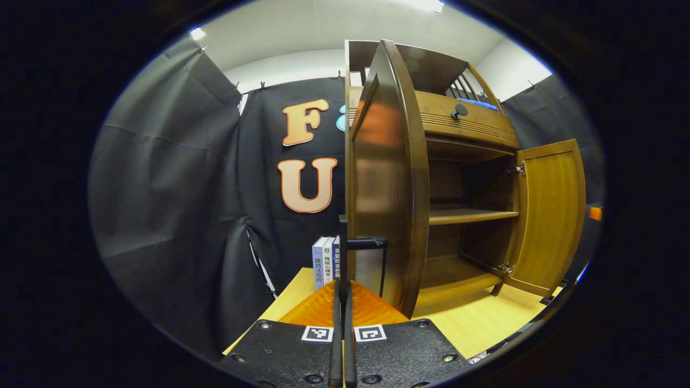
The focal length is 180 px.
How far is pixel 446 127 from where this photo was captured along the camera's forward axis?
0.344 m

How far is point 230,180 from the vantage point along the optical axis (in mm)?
794

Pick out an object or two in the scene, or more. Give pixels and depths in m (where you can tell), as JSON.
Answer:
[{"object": "shoe cabinet", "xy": [464, 130], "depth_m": 0.341}, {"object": "shelf", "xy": [469, 216], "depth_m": 0.367}, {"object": "wooden table", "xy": [484, 328]}]

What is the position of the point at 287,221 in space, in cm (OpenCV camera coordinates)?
(-32.5, 15.9, 94.4)

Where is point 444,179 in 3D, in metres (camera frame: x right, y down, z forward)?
(0.448, -0.089, 0.670)

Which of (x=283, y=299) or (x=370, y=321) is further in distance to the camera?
(x=283, y=299)

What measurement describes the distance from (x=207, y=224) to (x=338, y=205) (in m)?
0.674

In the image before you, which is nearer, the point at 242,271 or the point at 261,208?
the point at 242,271

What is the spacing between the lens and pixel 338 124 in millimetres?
879

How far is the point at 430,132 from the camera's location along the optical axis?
35.1 cm

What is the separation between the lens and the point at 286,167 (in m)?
0.902

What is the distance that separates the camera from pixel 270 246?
96.1 cm

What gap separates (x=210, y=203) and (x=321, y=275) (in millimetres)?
620

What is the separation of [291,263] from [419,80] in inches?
56.94

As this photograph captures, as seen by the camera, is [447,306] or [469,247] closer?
[447,306]

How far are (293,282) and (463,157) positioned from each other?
0.940 meters

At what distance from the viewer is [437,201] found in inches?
26.83

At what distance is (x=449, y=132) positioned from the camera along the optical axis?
0.343 metres
